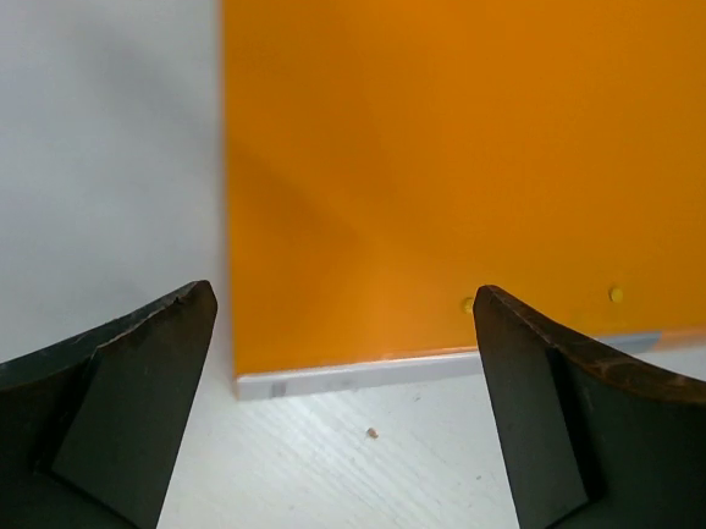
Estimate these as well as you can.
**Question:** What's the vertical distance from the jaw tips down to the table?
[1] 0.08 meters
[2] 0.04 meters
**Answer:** 1

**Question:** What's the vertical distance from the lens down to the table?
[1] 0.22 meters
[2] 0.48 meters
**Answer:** 1

